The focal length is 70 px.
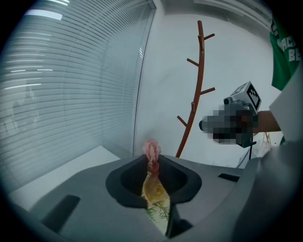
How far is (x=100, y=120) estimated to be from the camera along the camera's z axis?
1.213 feet

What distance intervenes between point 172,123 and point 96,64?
2.278 ft

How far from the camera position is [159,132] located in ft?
2.306

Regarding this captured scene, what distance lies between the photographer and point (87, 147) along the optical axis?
0.306m

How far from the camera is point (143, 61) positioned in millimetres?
567

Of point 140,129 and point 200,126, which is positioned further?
point 140,129

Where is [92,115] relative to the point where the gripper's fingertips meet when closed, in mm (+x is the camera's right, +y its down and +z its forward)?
(-320, -75, 204)

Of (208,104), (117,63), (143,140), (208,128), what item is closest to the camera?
(208,128)

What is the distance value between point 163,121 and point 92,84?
59.9 centimetres

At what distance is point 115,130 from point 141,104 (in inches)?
13.11

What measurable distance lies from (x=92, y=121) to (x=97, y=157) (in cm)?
19.3

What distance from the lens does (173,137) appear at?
0.681 meters

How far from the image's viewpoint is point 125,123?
23.44 inches

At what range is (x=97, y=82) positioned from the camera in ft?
0.949

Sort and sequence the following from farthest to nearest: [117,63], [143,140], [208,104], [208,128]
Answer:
[143,140] > [208,104] > [117,63] > [208,128]

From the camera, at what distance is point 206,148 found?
623 mm

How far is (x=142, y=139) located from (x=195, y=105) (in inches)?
23.67

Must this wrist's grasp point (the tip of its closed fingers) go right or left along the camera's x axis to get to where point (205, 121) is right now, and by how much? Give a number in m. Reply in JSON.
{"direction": "right", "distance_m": 0.105}

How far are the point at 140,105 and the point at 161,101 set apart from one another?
0.208 meters

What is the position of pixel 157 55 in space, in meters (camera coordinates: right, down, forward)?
(0.057, -0.604, 0.530)

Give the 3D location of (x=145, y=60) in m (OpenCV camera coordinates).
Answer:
(-0.054, -0.565, 0.561)

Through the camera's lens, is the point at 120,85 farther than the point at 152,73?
No

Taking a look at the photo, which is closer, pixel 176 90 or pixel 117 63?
pixel 117 63

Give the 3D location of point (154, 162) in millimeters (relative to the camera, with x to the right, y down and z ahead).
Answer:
(5, 63, 96)

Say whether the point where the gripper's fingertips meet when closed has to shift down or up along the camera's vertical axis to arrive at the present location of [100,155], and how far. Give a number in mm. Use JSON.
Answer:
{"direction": "down", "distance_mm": 134}

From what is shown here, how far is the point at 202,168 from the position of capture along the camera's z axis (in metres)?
0.047

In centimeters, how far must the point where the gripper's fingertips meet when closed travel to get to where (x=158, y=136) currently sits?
61.9
